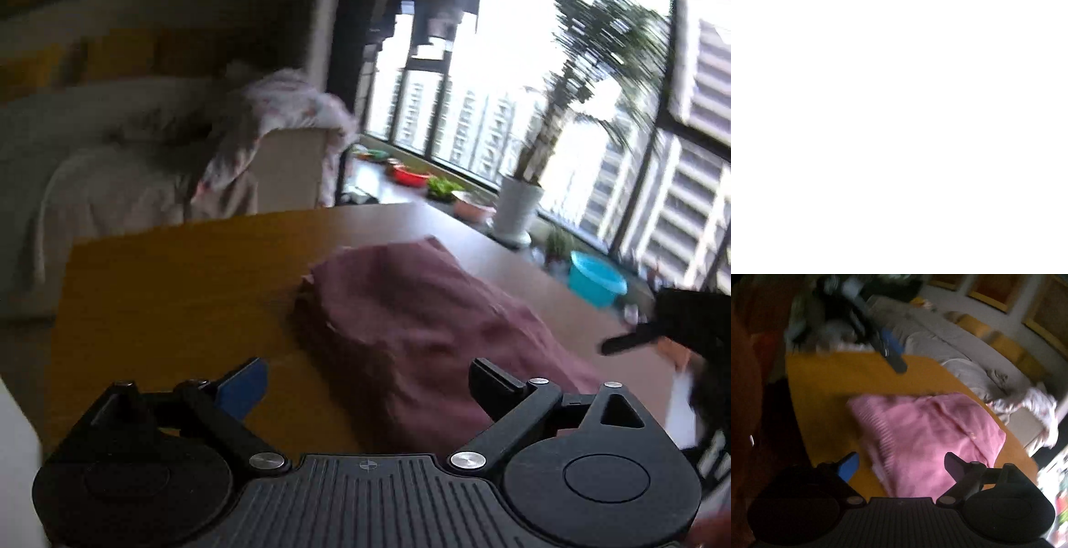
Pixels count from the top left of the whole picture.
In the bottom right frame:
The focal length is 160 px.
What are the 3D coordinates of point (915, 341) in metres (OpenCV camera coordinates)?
(0.132, -0.709, 1.338)

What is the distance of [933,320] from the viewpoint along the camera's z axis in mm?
1876

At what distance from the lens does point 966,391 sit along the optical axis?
48.8 cm

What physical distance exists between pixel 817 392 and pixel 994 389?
1234mm

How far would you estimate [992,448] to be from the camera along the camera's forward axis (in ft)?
0.751

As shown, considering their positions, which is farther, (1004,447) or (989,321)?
(989,321)

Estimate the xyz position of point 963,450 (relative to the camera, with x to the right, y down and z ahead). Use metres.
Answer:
(0.084, 0.045, 0.199)

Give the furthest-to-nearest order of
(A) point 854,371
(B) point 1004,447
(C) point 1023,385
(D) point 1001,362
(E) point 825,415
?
(D) point 1001,362, (C) point 1023,385, (B) point 1004,447, (A) point 854,371, (E) point 825,415

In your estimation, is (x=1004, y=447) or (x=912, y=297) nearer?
(x=1004, y=447)

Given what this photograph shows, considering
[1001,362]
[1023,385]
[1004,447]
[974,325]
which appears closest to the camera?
[1004,447]

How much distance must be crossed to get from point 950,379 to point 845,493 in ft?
1.660

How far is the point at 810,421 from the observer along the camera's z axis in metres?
0.173

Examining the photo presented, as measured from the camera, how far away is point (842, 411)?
0.208 meters

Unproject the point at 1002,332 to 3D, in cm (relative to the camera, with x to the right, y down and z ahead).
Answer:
(121.2, -101.2, 138.3)

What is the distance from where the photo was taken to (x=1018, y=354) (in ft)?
4.085

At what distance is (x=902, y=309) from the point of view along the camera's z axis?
6.750 ft

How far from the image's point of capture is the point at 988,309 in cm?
143.0

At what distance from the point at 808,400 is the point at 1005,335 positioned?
1.973 metres

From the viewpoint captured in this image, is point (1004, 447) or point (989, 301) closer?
point (1004, 447)

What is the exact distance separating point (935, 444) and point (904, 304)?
2.648 m

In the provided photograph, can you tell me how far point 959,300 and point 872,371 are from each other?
2.295 meters

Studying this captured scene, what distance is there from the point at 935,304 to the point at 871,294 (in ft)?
3.360

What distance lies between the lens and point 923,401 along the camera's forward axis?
0.259m
